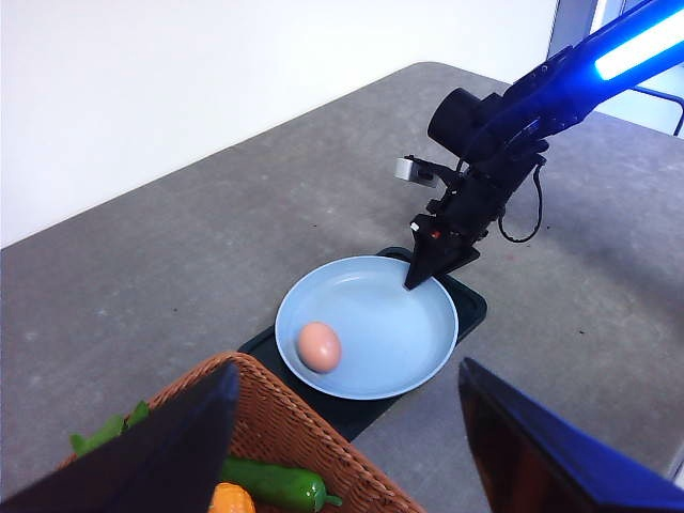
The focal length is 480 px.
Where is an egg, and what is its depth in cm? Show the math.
Pixel: (319, 346)
Edges: (301, 329), (337, 365)
Size in the image = sqrt((337 - 301)**2 + (365 - 329)**2) = 51 px
Real size ~ 5.5 cm
Distance = focal length * real size / size in the image = 480 * 5.5 / 51 = 51.8 cm
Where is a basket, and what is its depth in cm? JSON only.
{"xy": [279, 418], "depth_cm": 44.2}
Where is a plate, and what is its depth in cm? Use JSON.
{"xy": [395, 322], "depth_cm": 57.0}
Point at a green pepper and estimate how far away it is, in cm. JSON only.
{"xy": [273, 484], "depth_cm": 39.7}
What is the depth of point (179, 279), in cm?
64.7
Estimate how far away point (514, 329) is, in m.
0.562
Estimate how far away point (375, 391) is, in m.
0.500
